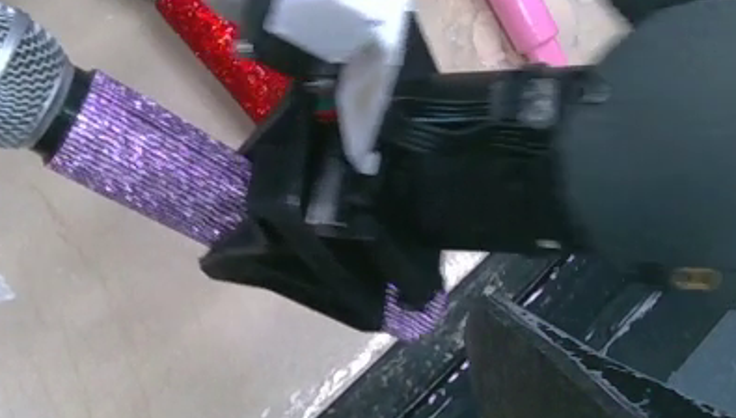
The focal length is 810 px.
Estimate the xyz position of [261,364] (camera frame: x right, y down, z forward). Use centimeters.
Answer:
(-6.6, 9.5, 49.3)

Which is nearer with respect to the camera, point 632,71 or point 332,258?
point 632,71

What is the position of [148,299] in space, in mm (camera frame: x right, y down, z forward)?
(-132, 54, 471)

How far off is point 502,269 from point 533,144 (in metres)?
0.357

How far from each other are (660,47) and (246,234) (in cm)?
17.4

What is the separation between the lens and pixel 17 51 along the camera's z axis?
0.259 metres

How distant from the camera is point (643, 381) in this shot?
0.106 meters

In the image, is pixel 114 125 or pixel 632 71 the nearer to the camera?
pixel 632 71

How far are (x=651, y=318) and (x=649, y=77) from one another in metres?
0.482

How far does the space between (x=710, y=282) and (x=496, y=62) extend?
456mm

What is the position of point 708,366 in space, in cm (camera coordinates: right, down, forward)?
(24.2, 11.2, 61.8)

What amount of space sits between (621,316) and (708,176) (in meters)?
0.465

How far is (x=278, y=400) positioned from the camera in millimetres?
495

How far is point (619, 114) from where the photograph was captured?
15.7 cm

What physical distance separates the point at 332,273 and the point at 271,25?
106 millimetres

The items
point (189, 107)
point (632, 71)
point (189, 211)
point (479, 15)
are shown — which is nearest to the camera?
point (632, 71)

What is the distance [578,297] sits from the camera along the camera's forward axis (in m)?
0.588

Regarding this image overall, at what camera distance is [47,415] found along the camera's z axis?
43.9 cm

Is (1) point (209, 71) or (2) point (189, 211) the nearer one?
(2) point (189, 211)

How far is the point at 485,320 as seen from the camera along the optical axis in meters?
0.138

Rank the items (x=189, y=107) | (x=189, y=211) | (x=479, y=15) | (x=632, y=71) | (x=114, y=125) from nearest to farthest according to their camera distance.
(x=632, y=71)
(x=114, y=125)
(x=189, y=211)
(x=189, y=107)
(x=479, y=15)

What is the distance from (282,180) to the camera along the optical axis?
22.2 centimetres

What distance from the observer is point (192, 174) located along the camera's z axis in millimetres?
294
